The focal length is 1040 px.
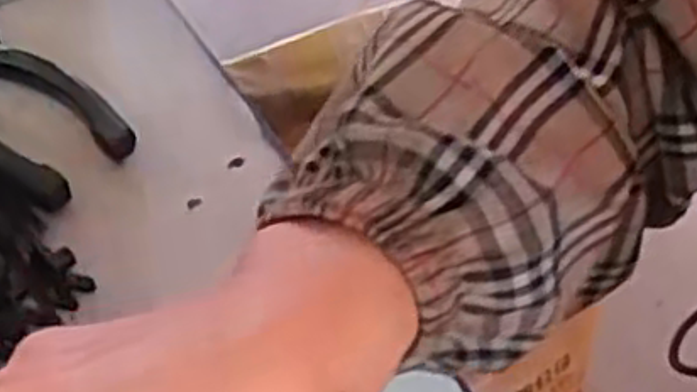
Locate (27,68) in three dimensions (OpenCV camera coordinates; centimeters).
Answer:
(-13.5, -5.4, 43.4)

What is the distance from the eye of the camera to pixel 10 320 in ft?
1.175

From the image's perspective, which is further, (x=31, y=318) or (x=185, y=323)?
(x=31, y=318)

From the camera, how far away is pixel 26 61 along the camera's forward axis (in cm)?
43.5

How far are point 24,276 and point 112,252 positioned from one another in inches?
1.26

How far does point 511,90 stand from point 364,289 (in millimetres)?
78

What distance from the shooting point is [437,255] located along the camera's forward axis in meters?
0.270

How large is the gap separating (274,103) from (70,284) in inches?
19.33

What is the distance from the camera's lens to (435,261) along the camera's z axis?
10.52 inches

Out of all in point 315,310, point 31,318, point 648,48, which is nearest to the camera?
point 315,310

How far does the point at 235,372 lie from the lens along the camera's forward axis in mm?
244

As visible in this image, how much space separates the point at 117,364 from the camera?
25.2 cm

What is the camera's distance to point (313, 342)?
253 millimetres

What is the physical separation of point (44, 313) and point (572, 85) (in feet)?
0.642

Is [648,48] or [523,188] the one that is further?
[648,48]

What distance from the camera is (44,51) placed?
1.446 feet

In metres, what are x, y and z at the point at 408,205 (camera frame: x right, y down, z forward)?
(0.016, 0.002, 0.273)

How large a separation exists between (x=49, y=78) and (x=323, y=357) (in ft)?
0.746

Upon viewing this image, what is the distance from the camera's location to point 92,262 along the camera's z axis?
37.8 centimetres

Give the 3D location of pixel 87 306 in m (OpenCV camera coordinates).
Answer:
(-0.092, 0.039, 0.366)

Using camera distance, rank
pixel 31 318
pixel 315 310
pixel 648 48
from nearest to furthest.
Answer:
pixel 315 310, pixel 648 48, pixel 31 318

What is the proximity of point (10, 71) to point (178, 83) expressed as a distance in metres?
0.072
